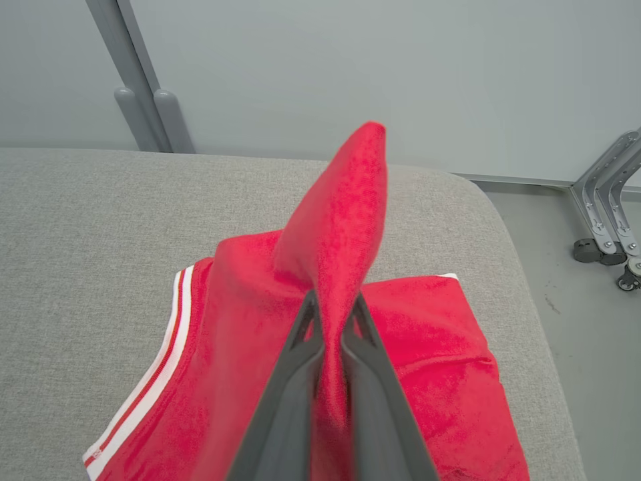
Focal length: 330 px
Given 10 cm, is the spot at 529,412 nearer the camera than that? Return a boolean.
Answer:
false
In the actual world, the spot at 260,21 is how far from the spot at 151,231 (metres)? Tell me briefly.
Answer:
As the crow flies, the spot at 260,21 to the spot at 151,231 is 0.387 m.
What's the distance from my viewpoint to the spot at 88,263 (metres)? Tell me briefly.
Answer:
From the viewpoint of this photo, the spot at 88,263 is 0.271 m away.
